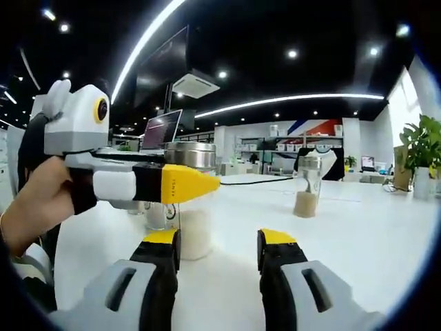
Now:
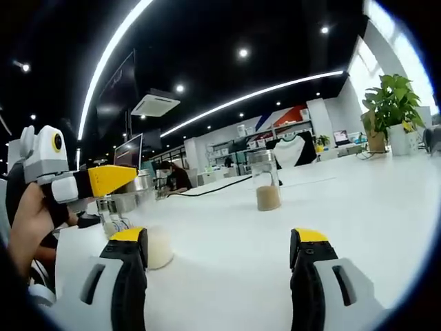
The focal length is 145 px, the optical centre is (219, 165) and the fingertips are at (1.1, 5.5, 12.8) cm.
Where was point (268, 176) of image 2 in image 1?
[305, 182]
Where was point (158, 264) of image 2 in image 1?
[196, 255]
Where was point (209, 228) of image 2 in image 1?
[247, 223]
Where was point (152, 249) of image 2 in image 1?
[190, 238]
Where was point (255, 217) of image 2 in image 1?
[292, 222]
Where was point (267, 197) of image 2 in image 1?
[305, 204]
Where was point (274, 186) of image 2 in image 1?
[313, 194]
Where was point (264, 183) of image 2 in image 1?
[301, 189]
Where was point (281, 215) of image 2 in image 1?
[316, 225]
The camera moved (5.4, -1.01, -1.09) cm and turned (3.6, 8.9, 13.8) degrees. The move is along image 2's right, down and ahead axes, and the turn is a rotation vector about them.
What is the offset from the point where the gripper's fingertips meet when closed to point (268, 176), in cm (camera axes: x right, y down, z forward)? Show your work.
Match in image 1: (305, 182)
Lens distortion: too large to triangulate
Depth ≈ 27.7 cm
Right of the camera ≈ 9.9 cm
Down from the camera ≈ 2.2 cm
Offset = (right, down, depth) - fingertips = (9.9, 2.2, 27.7) - (1.1, 5.5, 12.8) = (8.8, -3.3, 14.9) cm
If I closed now, would that point be between the fingertips? no
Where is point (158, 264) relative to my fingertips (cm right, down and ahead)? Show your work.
Match in image 1: (196, 255)
Lens distortion: too large to triangulate
Depth ≈ 13.6 cm
Right of the camera ≈ -7.5 cm
Down from the camera ≈ 12.2 cm
Offset = (right, down, depth) - fingertips = (-7.5, 12.2, 13.6) - (1.1, 5.5, 12.8) = (-8.6, 6.7, 0.8) cm
If I closed now, would that point be between the fingertips? no
